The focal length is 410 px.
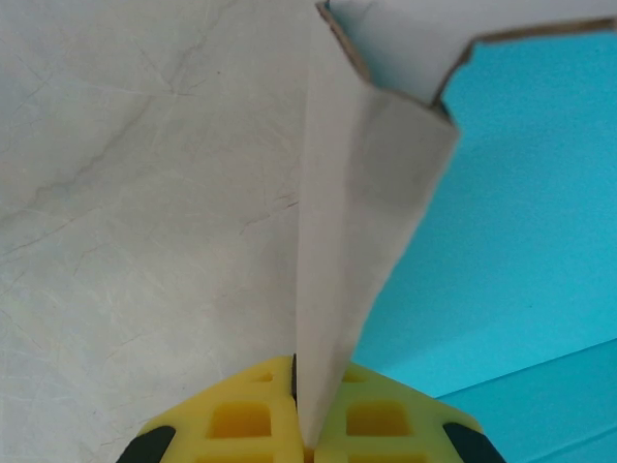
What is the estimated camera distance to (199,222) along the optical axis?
17.3 cm

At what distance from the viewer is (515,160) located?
0.463 ft

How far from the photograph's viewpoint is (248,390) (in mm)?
73

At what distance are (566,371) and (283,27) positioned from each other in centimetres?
19.4

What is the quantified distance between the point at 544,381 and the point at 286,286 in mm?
117

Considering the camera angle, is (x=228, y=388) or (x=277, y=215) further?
(x=277, y=215)

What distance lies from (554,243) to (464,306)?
1.74 inches

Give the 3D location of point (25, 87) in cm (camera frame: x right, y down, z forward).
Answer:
(-12.0, -6.1, 16.8)

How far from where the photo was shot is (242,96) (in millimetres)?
175

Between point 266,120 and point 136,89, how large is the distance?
5.7 centimetres

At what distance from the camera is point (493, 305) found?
0.17m

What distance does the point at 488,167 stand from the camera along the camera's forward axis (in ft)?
0.46

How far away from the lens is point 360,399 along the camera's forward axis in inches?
2.74

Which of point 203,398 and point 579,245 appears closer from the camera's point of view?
point 203,398

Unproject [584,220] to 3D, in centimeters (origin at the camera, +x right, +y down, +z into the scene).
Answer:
(11.0, -0.4, 16.1)

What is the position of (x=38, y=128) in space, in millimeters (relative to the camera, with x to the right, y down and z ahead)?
(-114, -43, 168)

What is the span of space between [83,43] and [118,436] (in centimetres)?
16.8

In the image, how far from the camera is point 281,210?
6.95 inches

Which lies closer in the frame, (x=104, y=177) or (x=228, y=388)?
(x=228, y=388)

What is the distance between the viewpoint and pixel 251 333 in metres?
0.17

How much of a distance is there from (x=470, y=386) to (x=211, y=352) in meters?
0.11
